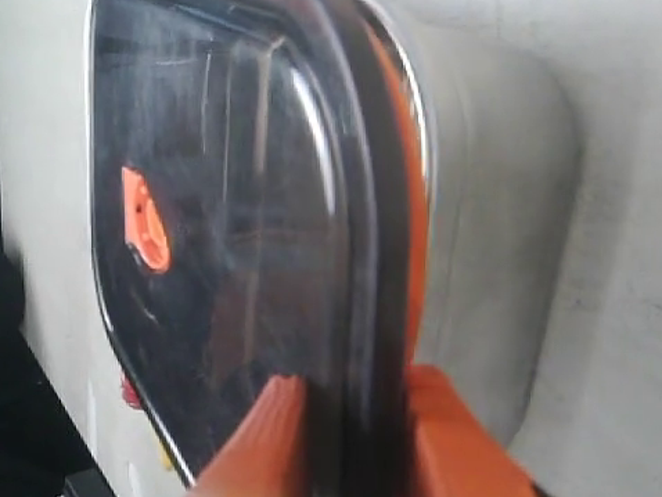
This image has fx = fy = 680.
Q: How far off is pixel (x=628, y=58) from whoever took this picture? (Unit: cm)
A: 15.8 centimeters.
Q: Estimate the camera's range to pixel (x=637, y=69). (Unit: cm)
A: 15.7 centimeters.
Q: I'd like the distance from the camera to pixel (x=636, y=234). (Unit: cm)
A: 16.1 centimeters.
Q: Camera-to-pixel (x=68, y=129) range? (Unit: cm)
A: 58.1 centimeters.
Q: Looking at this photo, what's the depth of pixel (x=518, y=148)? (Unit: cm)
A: 14.9 centimeters.
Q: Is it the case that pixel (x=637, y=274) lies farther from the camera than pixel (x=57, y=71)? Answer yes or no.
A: No.
